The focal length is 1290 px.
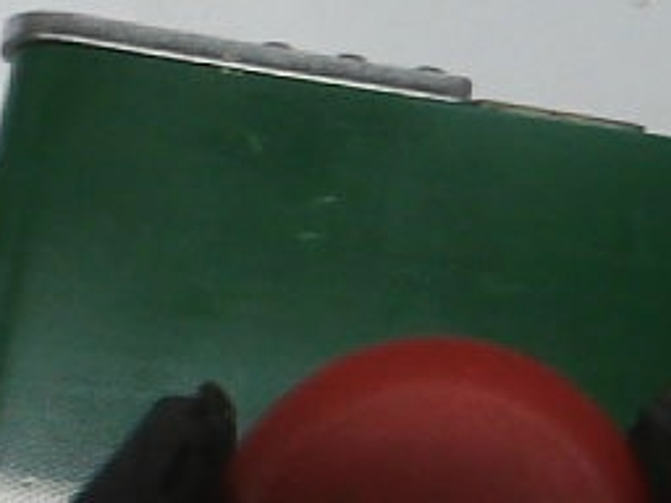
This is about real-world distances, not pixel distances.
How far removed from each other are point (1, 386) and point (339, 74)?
76 mm

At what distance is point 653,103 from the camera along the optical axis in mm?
306

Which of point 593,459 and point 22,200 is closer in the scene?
point 593,459

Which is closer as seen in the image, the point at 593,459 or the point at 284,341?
the point at 593,459

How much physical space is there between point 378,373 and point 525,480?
16 millimetres

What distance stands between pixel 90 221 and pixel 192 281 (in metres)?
0.019

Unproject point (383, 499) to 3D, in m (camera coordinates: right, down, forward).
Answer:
(0.004, 0.020, 0.107)

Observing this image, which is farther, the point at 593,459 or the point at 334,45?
the point at 334,45

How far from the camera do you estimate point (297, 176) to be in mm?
220

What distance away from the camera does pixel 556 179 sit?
0.225 meters

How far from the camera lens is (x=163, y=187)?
8.56 inches

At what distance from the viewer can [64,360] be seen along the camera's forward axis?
0.209 meters

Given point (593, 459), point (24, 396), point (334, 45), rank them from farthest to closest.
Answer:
point (334, 45) → point (24, 396) → point (593, 459)

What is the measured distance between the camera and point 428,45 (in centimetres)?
30.4

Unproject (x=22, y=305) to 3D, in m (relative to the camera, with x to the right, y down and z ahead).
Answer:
(-0.050, 0.008, 0.211)

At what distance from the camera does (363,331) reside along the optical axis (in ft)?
0.706

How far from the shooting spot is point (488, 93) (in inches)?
11.92

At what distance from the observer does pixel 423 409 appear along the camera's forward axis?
109mm

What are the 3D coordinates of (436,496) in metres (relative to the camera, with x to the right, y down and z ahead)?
(0.008, 0.020, 0.107)

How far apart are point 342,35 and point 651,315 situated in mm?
115

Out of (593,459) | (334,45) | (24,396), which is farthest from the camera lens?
(334,45)

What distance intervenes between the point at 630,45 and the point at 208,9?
4.01 inches

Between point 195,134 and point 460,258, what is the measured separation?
1.95 inches
